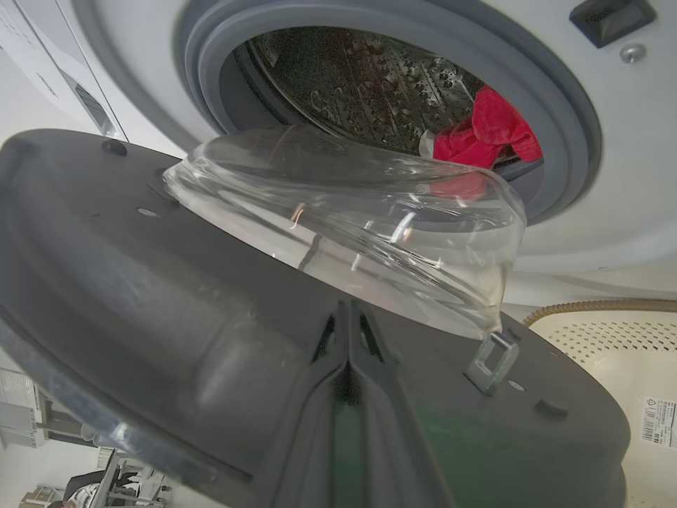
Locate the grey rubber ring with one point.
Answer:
[563, 106]

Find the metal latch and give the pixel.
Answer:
[492,361]

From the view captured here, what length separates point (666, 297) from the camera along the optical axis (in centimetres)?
36.2

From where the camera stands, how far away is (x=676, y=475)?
381mm

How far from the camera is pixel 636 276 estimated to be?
1.156 feet

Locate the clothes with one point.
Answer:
(485, 134)

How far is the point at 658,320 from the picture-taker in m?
0.38

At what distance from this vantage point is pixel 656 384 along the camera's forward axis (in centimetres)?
40.0

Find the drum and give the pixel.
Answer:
(351, 85)

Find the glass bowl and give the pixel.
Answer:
(365,212)

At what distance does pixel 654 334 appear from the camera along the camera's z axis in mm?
384

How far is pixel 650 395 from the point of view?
400 millimetres
